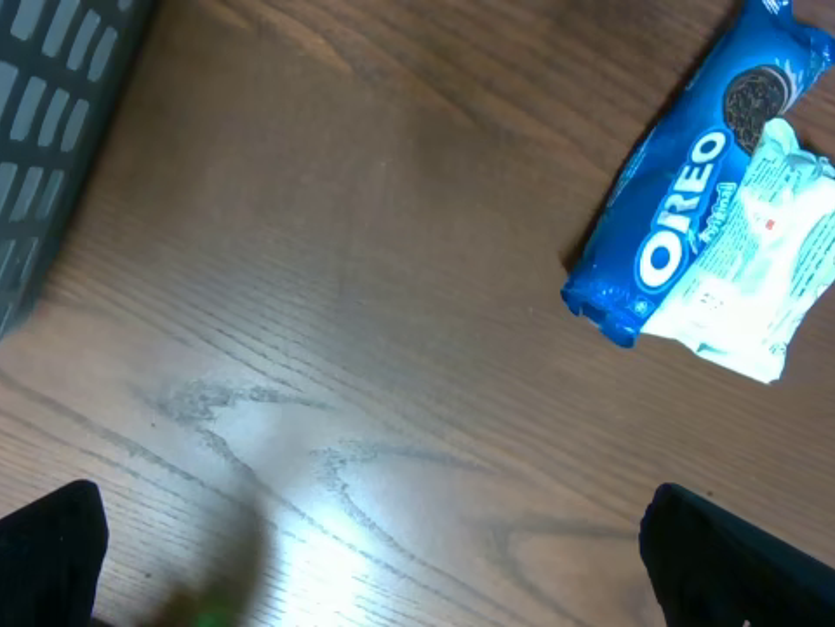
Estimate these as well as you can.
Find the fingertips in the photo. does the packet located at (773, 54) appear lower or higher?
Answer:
Higher.
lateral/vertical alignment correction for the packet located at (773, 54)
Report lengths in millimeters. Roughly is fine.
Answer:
205 mm to the right, 66 mm up.
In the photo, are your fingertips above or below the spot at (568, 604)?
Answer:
Above.
